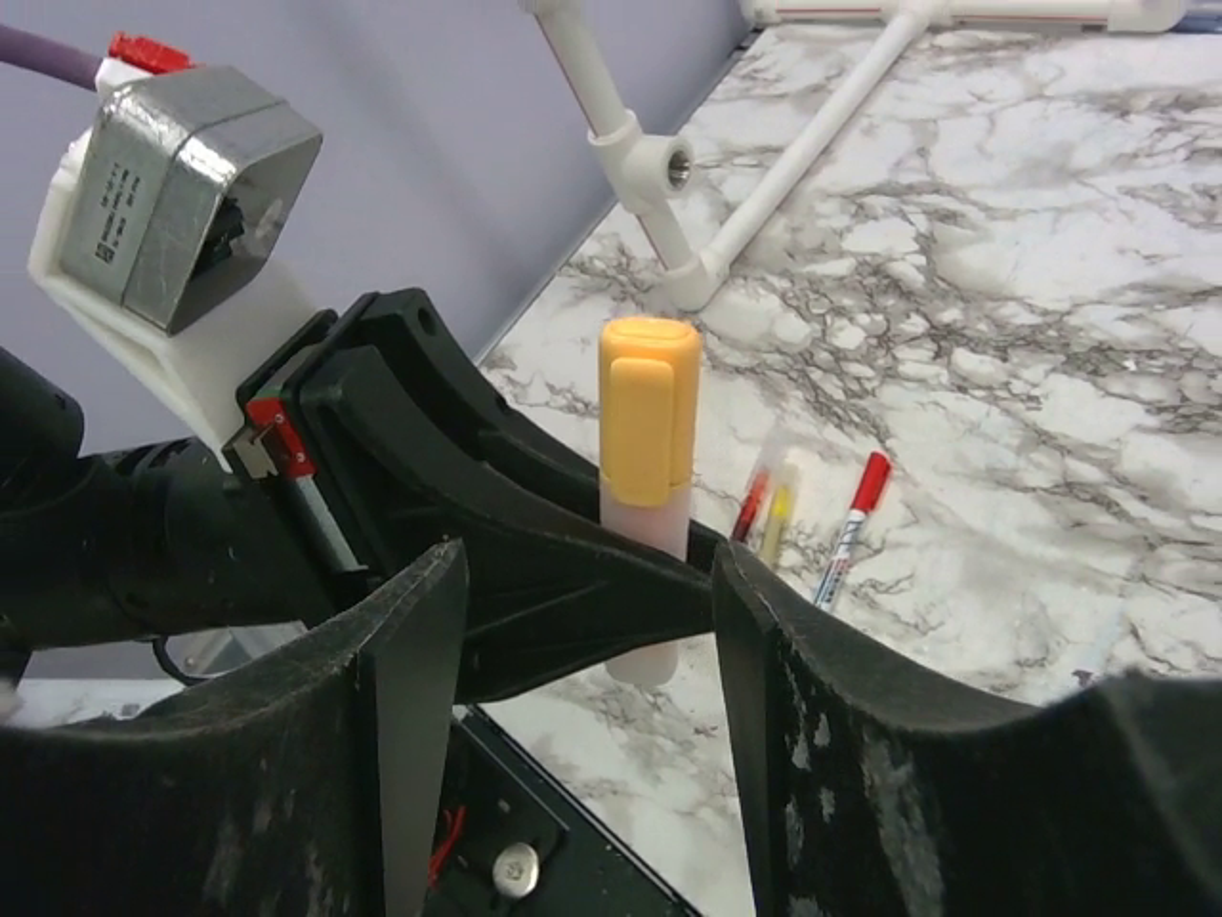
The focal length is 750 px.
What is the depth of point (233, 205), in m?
0.134
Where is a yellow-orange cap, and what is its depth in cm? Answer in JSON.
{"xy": [646, 354], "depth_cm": 16.7}
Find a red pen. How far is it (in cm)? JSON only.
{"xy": [875, 472], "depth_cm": 46.5}
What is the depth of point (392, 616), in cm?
10.5
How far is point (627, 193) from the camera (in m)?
0.503
